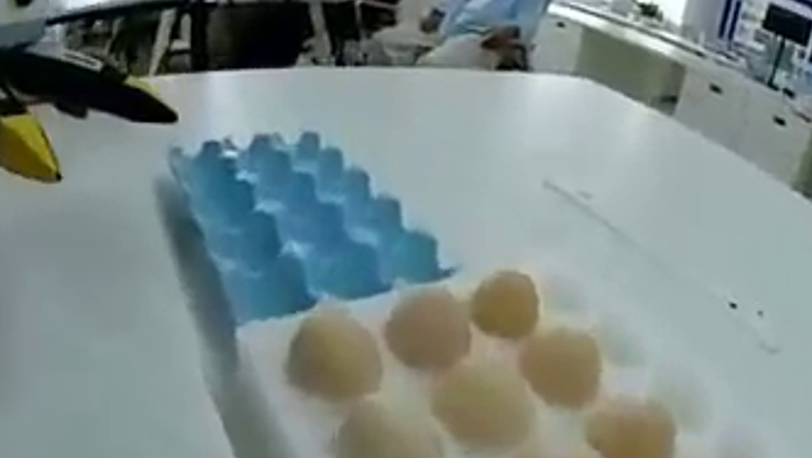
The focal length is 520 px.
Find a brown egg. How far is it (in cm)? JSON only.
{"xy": [426, 326], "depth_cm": 24.9}
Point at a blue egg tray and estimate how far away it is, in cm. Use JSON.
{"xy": [294, 221], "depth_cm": 34.0}
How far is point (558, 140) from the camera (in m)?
0.68
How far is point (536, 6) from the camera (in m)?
2.12
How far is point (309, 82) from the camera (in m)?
0.74
